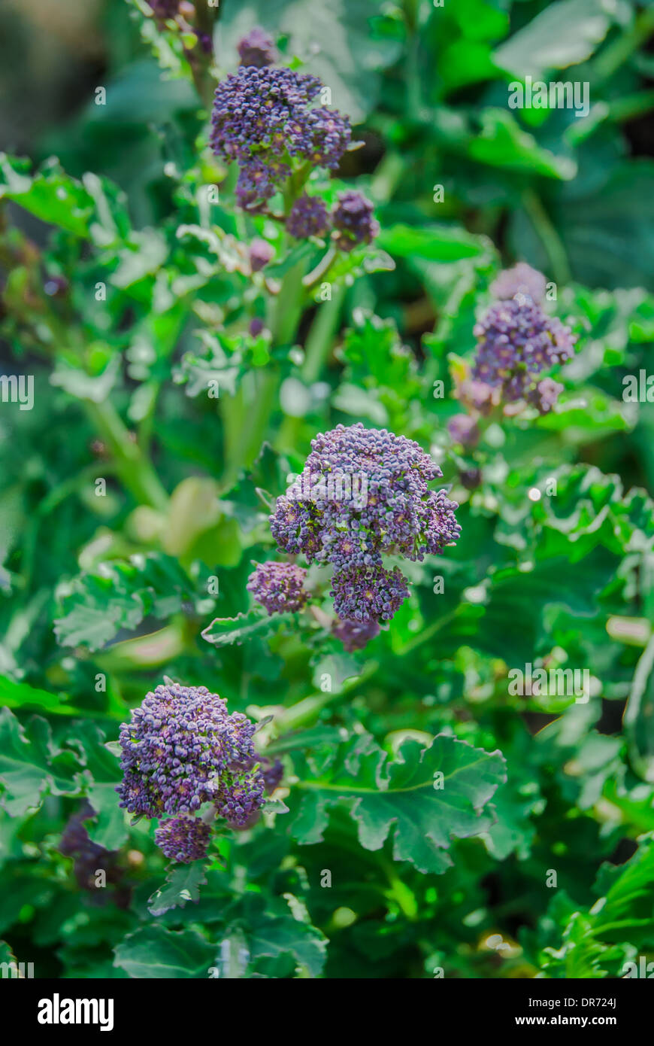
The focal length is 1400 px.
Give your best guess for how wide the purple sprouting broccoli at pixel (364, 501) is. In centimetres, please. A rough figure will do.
6
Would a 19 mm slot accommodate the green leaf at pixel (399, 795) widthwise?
No
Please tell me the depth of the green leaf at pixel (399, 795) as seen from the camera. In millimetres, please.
494
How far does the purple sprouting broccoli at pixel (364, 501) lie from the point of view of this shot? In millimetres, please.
442
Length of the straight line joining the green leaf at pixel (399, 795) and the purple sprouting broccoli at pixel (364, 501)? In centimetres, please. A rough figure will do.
12
